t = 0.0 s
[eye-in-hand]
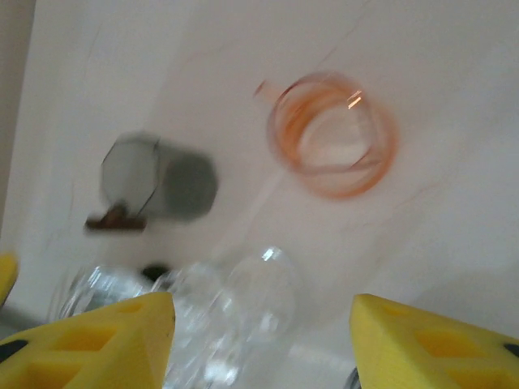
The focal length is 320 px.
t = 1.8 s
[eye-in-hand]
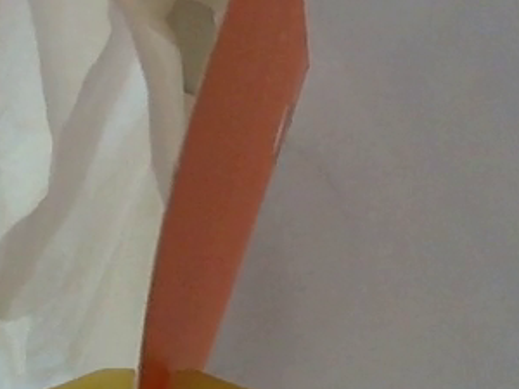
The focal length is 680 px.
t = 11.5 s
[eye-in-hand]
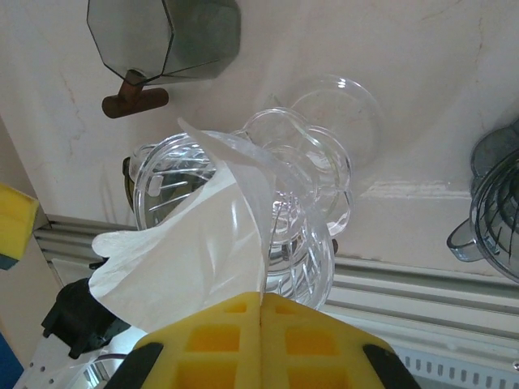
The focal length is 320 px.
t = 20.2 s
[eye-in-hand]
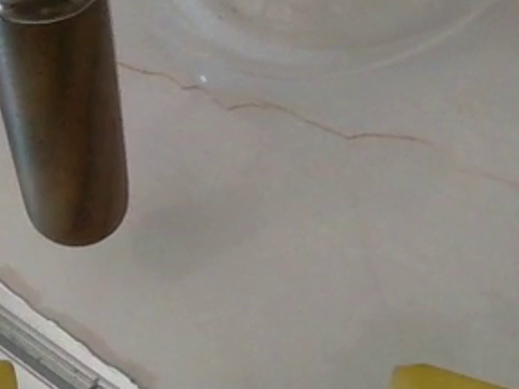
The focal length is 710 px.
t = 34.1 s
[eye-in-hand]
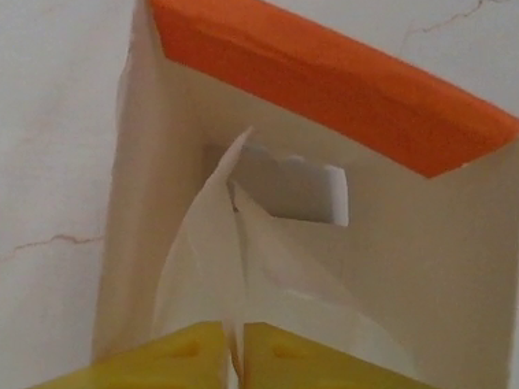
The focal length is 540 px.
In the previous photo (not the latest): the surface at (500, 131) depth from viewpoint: 169 mm
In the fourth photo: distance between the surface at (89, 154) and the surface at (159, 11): 84 mm
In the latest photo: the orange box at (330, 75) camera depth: 69 mm
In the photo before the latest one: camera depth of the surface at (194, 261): 175 mm
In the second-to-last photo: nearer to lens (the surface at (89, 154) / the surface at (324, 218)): the surface at (89, 154)
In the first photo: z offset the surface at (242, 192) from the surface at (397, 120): 68 mm
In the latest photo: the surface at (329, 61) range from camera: 68 mm
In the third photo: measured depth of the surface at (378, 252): 324 mm
